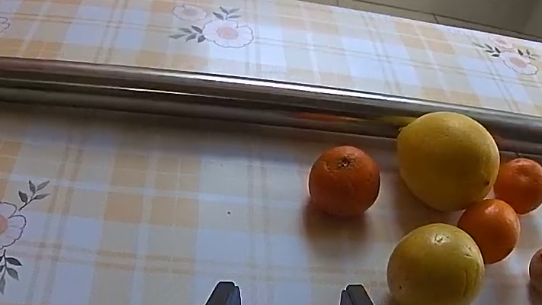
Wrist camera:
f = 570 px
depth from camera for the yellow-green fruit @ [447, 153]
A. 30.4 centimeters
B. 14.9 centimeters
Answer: A
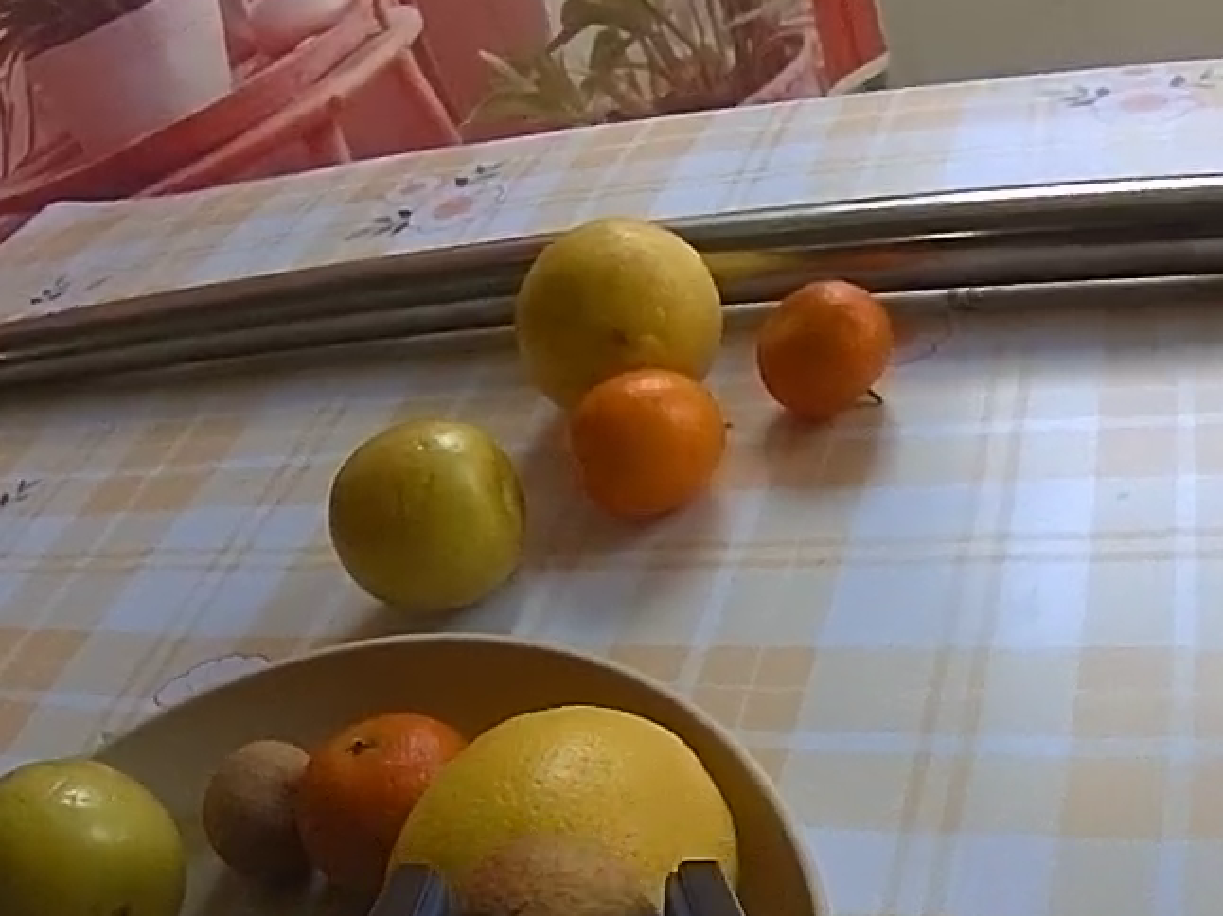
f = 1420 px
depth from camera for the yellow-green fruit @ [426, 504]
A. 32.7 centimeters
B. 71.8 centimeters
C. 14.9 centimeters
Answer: A
